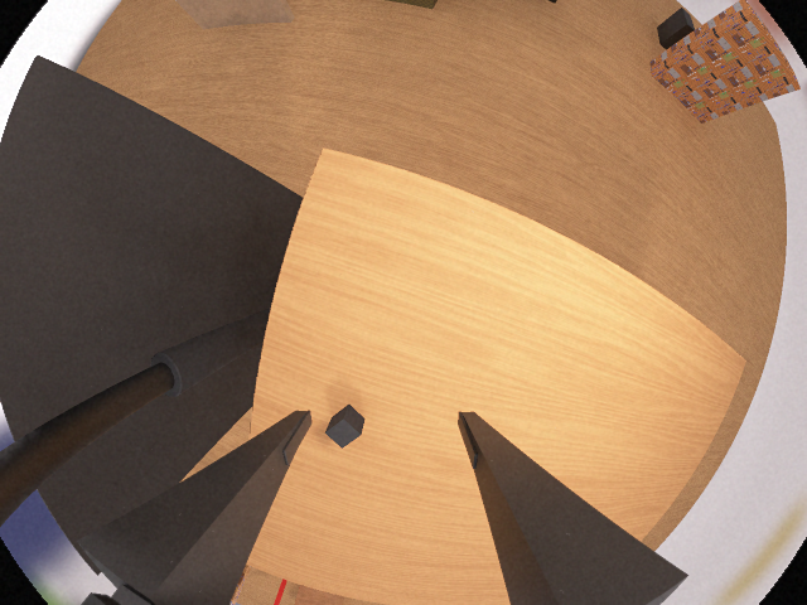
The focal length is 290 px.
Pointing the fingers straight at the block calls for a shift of 71 mm left and 147 mm down.
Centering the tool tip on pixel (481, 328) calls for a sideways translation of 121 mm right.
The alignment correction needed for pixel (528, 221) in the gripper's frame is 192 mm right and 144 mm up.
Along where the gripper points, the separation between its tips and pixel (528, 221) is 272 mm.
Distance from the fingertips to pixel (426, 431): 339 mm.
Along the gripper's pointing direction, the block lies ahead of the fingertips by 234 mm.
